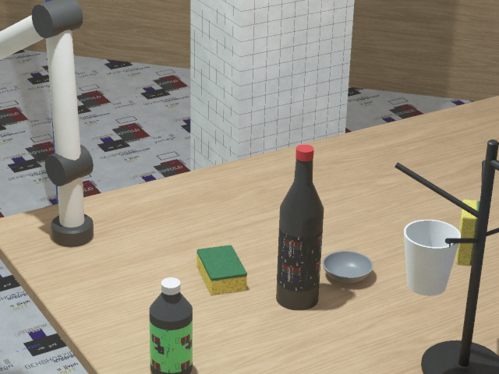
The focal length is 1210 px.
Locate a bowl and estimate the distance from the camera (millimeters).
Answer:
(347,266), 2253 millimeters

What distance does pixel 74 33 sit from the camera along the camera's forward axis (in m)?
4.885

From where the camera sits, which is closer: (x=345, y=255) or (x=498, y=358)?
(x=498, y=358)

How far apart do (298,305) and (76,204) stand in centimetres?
47.4

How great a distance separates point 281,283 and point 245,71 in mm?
975

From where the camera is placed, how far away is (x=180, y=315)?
189.5 centimetres

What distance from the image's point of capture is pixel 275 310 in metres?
2.128

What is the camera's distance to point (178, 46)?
15.763 ft

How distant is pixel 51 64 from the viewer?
214.9cm

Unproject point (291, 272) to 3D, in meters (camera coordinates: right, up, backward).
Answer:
(0.072, -0.148, -2.095)

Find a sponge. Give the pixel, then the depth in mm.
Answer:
(221, 269), 2173 mm

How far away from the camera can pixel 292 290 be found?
2.111 metres

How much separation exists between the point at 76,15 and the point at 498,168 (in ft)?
2.631

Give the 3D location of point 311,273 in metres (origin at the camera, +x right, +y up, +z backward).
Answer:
(0.108, -0.151, -2.100)

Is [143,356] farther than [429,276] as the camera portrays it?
Yes

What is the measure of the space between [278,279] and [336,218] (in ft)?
1.102

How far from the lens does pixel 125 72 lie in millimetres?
4786

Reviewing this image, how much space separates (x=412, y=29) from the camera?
4.552m

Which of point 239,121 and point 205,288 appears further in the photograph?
point 239,121
